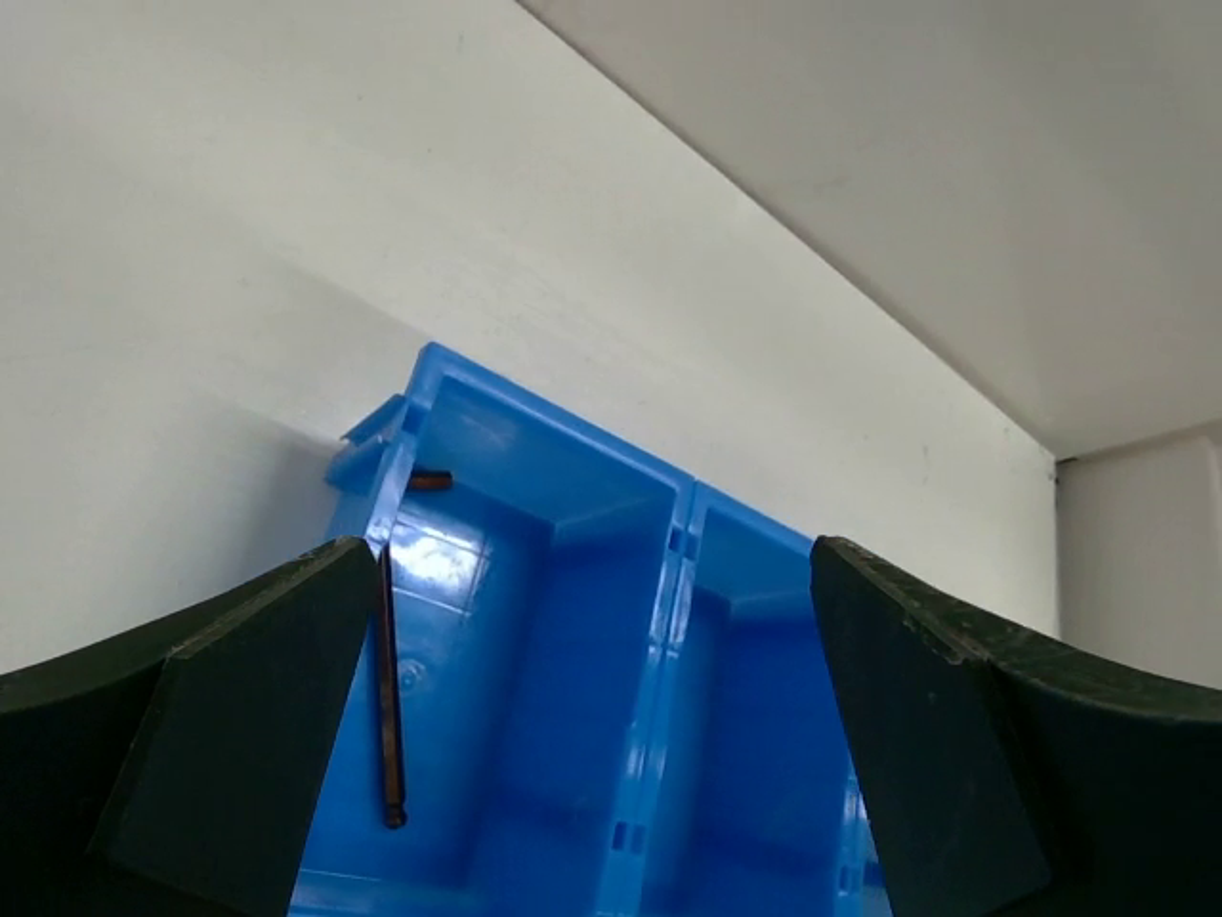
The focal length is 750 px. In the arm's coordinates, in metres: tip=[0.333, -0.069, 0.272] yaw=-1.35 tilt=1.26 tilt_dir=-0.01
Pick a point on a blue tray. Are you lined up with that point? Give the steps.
Blue tray: pixel (625, 740)
Spot straight below the gripper: (277, 635)
Gap right in the image: about 0.126 m
Gap up in the image: about -0.046 m
Image right, in the arm's axes = (cos(yaw), sin(yaw)) = (cos(-1.35), sin(-1.35)) = (0.219, -0.976)
Image up, in the arm's axes = (-sin(yaw), cos(yaw)) = (0.976, 0.219)
Move = gap right * image right + gap up * image up = 0.126 * (0.219, -0.976) + (-0.046) * (0.976, 0.219) = (-0.017, -0.133) m
Target = tip + move = (0.333, -0.069) + (-0.017, -0.133) = (0.316, -0.202) m
Length of the move = sqrt((-0.017)^2 + (-0.133)^2) = 0.134 m
Lined up (within 0.02 m)? 0.134 >= 0.02, so no
